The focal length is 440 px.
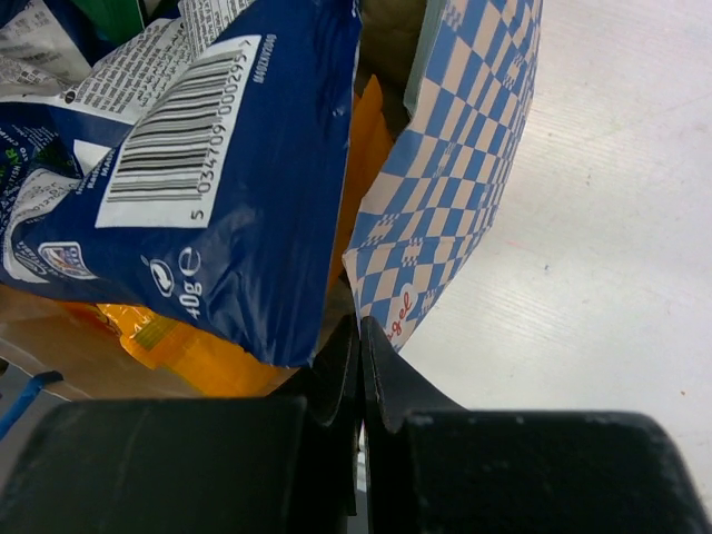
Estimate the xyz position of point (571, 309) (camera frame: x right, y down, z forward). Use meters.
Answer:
(0.173, 0.030, 0.366)

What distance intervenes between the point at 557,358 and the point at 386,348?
0.317 meters

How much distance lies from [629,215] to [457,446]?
37.3cm

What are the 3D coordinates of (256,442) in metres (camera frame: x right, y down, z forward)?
(-0.008, 0.012, 0.032)

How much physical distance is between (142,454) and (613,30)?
39.5 centimetres

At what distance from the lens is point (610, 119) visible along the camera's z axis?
12.91 inches

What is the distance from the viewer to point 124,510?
2.9 centimetres

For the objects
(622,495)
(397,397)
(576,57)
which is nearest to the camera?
(622,495)

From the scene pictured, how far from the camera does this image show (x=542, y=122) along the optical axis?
1.105ft

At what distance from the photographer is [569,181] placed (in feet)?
1.125

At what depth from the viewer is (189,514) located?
0.029m

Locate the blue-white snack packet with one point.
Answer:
(246, 223)

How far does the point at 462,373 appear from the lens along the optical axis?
0.396 meters

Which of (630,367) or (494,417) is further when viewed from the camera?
(630,367)

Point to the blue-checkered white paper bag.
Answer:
(456, 189)

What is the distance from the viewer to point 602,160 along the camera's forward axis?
1.100 feet

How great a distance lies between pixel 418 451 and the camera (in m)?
0.032

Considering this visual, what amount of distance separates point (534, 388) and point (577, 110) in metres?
0.234

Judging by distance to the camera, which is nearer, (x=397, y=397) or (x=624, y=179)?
(x=397, y=397)
